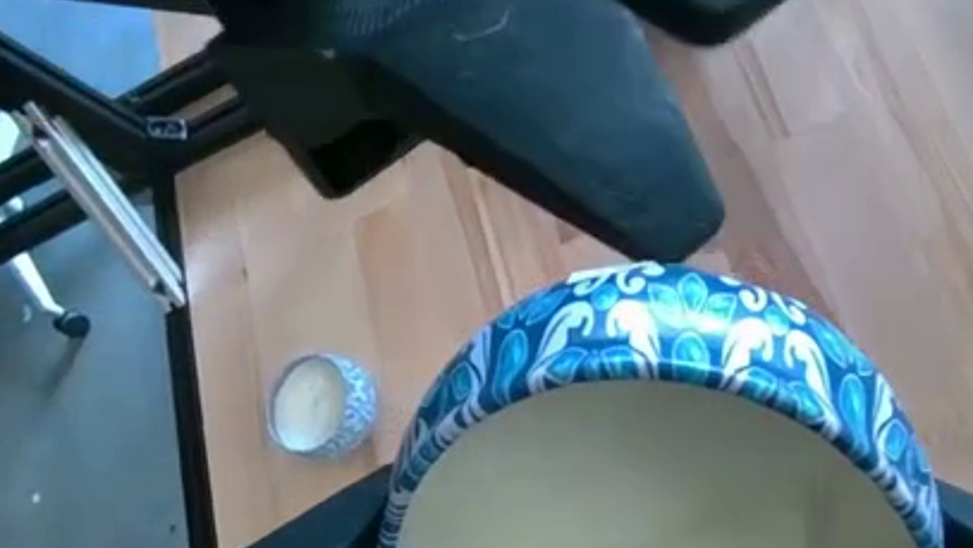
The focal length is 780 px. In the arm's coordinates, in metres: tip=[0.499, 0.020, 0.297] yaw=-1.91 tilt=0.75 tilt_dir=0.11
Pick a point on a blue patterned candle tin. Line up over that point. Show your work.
Blue patterned candle tin: pixel (670, 525)
Spot straight below the gripper: (661, 493)
Gap right in the image: about 0.005 m
Gap up in the image: about -0.006 m
Image right, in the arm's axes = (cos(yaw), sin(yaw)) = (cos(-1.91), sin(-1.91)) = (-0.333, -0.943)
Image up, in the arm's axes = (-sin(yaw), cos(yaw)) = (0.943, -0.333)
Move = gap right * image right + gap up * image up = 0.005 * (-0.333, -0.943) + (-0.006) * (0.943, -0.333) = (-0.007, -0.003) m
Target = tip + move = (0.499, 0.020) + (-0.007, -0.003) = (0.492, 0.017) m
Length of the move = sqrt((-0.007)^2 + (-0.003)^2) = 0.008 m
Lined up already (within 0.02 m)? 0.008 < 0.02, so yes
